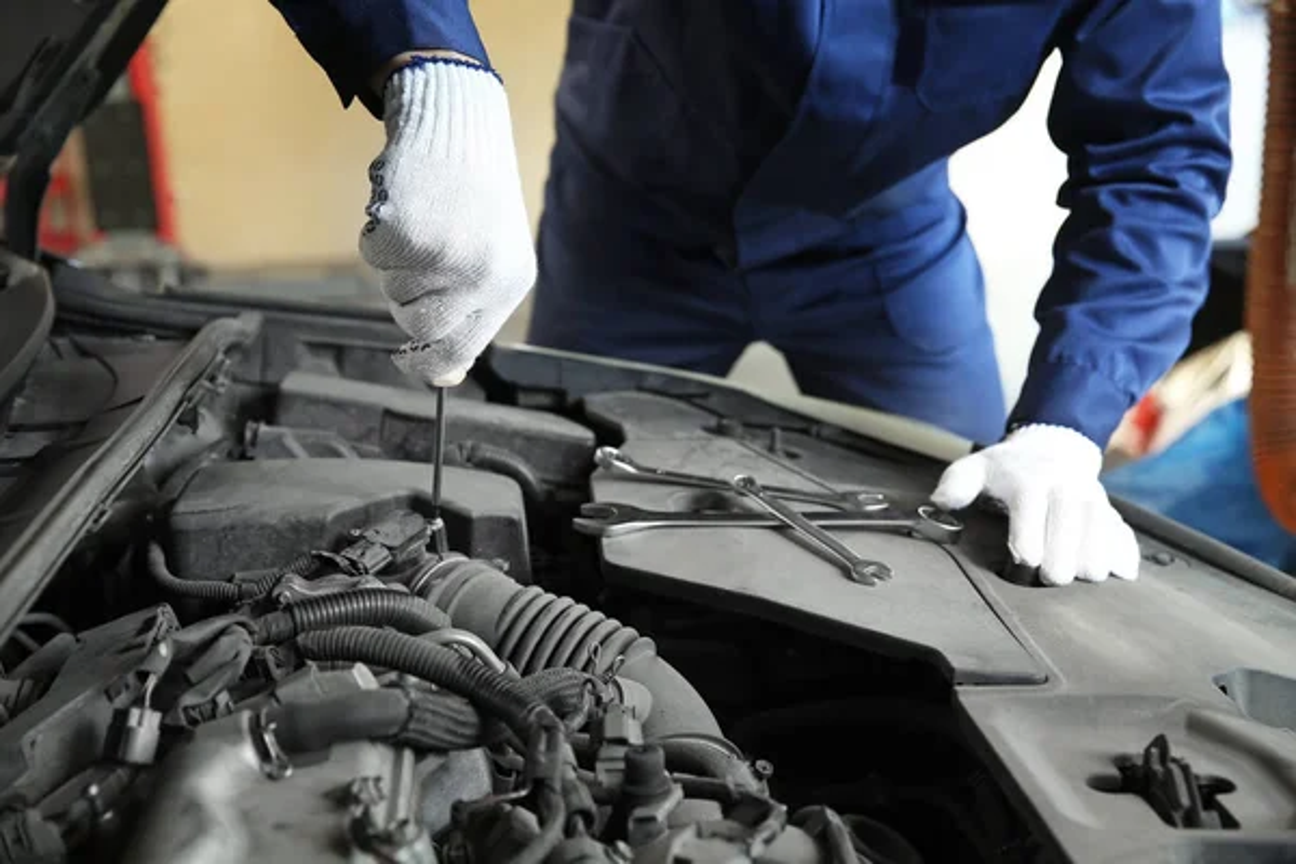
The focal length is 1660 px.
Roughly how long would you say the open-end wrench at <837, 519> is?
My estimate is 236 millimetres.
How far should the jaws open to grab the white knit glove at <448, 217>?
Approximately 89 millimetres.
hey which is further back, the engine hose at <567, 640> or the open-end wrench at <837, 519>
The open-end wrench, it's more distant.
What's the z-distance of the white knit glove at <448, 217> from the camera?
Roughly 929 millimetres from the viewpoint.
